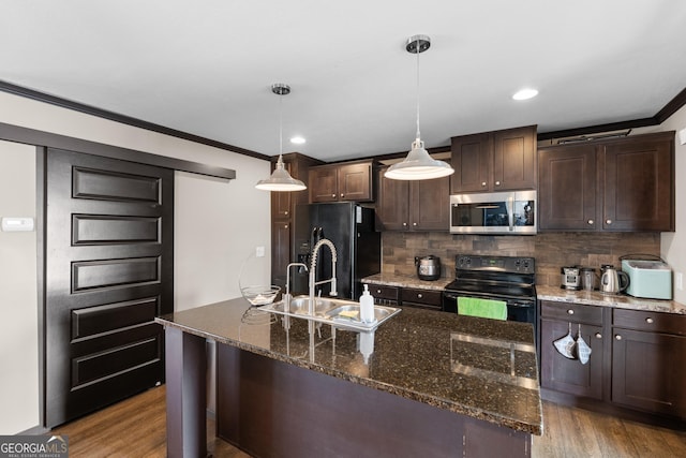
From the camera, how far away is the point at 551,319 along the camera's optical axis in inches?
104

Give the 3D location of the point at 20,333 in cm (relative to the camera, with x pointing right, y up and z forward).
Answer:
(-219, -71, 220)

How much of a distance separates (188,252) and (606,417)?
3830 mm

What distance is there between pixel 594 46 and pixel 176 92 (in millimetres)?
2486

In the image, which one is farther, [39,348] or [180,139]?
[180,139]

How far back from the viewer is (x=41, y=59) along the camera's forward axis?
179 centimetres

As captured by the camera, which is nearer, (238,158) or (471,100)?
(471,100)

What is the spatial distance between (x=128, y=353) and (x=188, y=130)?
2049 mm

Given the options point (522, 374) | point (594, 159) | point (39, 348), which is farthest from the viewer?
point (594, 159)

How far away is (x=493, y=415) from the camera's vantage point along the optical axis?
923 mm

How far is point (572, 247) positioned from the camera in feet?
10.1

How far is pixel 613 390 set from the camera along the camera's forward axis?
245 cm

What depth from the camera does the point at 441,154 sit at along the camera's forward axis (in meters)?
3.68

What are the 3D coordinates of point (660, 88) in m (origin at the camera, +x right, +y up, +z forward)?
(2.10, 0.93, 2.14)

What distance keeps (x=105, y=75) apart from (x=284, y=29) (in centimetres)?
126

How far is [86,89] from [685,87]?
396 cm

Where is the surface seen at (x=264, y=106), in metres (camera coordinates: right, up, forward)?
(-0.60, 0.93, 2.46)

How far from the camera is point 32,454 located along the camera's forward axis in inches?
83.6

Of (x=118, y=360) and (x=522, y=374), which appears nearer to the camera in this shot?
(x=522, y=374)

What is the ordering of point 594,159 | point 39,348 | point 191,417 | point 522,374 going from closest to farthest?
point 522,374, point 191,417, point 39,348, point 594,159

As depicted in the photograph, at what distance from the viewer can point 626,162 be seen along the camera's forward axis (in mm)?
2621

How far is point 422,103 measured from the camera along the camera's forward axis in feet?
7.82

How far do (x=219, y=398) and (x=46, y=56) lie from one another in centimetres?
221
